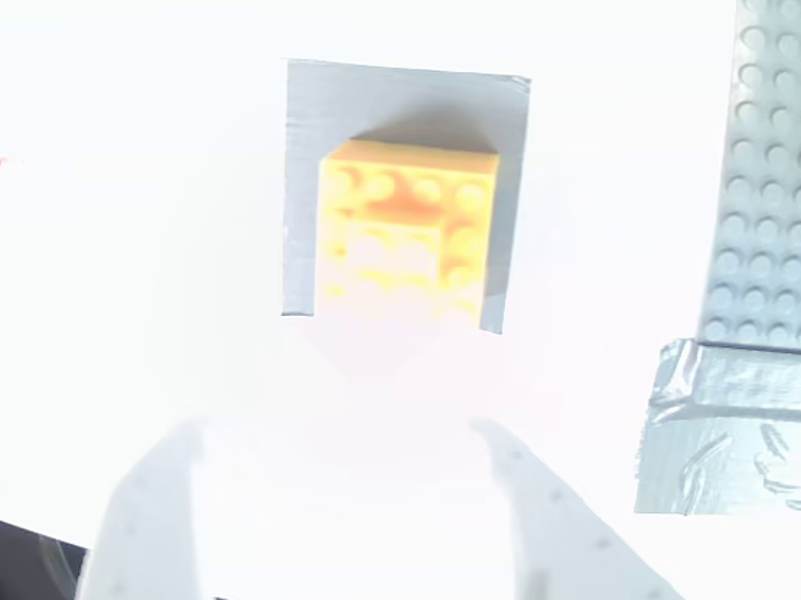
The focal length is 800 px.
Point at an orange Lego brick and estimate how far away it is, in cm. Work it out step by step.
Pixel: (403, 208)
Opposite edges: (320, 225), (488, 236)
Size in pixels = sqrt((488 - 320)**2 + (236 - 225)**2) = 168 px
Real size ~ 3.2 cm
Distance = focal length * real size / size in pixels = 800 * 3.2 / 168 = 15.2 cm
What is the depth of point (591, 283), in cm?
16.4
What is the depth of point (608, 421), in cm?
17.5
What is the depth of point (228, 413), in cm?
19.5
